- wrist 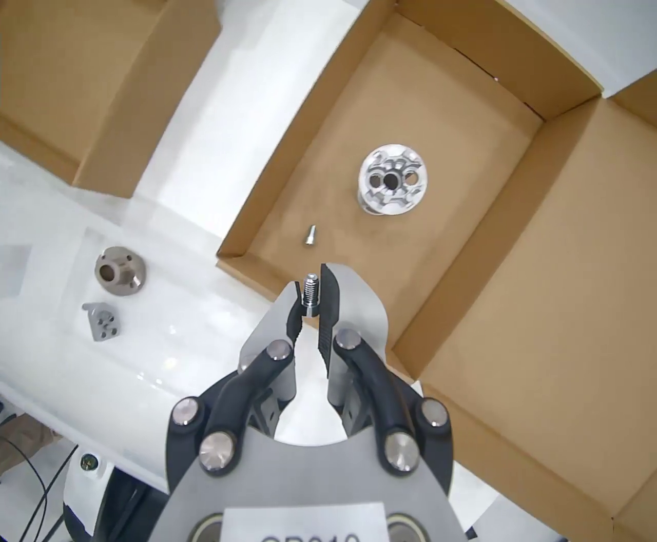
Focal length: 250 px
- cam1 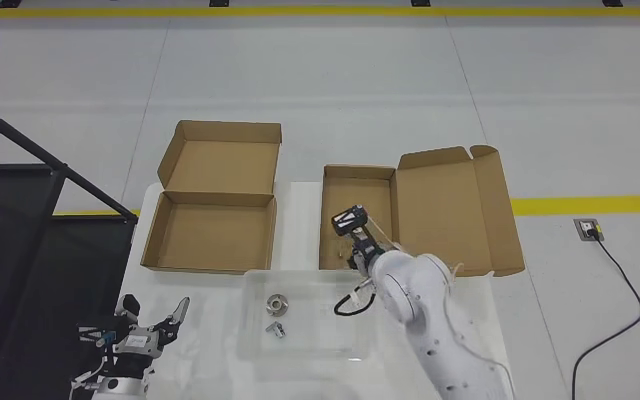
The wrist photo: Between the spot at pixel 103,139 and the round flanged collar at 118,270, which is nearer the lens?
spot at pixel 103,139
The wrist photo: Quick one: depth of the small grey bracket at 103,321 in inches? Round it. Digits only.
11
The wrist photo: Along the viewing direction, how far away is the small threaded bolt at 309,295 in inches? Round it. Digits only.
5
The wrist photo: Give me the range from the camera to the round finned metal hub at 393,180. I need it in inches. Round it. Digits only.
8
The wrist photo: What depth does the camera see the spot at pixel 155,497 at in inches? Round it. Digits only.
25
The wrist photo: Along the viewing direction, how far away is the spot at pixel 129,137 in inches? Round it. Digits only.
8
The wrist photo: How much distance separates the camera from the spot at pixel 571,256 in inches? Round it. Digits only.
8
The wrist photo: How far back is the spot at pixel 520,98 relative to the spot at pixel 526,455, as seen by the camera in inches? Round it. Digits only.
2
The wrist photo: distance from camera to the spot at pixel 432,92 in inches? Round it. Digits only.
10
